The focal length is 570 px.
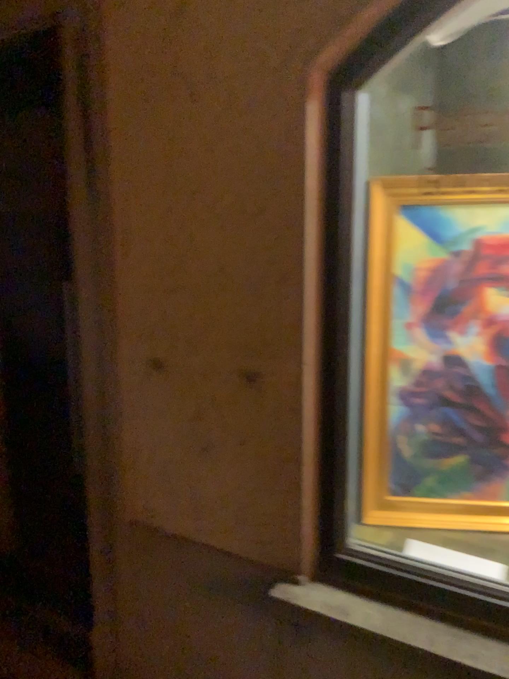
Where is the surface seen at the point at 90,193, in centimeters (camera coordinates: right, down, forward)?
(-43, -36, 149)

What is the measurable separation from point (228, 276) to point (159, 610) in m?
0.96

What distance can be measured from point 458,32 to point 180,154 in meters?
1.00

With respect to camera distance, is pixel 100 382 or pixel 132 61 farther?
pixel 100 382

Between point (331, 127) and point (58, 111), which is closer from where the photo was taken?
point (331, 127)

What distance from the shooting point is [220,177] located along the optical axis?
1291mm

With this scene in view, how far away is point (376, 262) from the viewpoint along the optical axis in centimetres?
148

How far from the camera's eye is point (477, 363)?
149cm

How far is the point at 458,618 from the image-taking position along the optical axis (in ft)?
3.89

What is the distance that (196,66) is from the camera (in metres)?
1.27

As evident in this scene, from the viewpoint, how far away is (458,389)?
4.94ft

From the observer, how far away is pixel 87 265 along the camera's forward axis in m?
1.55

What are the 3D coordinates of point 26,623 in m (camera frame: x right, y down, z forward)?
(-0.82, 1.06, 2.08)

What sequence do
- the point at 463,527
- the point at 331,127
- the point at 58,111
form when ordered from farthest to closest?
the point at 58,111, the point at 463,527, the point at 331,127

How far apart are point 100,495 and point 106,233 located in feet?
2.41

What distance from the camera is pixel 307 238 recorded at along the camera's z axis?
3.94 feet

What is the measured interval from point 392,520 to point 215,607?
0.52m

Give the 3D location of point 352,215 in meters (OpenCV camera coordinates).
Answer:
(0.22, -0.26, 1.28)

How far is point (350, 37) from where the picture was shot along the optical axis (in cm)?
111

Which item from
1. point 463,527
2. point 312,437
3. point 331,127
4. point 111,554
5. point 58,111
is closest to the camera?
point 331,127

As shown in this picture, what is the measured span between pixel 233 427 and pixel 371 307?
18.8 inches

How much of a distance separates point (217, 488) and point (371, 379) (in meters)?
0.49

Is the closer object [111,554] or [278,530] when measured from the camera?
[278,530]
